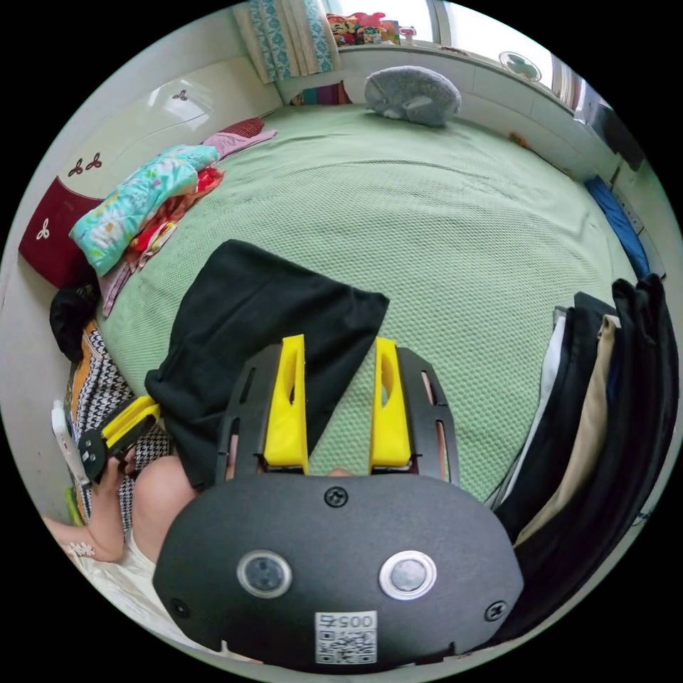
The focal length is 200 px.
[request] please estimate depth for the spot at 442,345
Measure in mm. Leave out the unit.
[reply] 208
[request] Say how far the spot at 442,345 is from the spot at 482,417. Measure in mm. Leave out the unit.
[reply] 93
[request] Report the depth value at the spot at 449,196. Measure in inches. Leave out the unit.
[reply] 10.7
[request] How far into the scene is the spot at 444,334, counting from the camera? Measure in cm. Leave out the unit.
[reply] 21.1
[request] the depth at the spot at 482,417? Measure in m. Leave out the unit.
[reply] 0.175
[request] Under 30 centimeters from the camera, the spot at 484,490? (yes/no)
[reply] yes
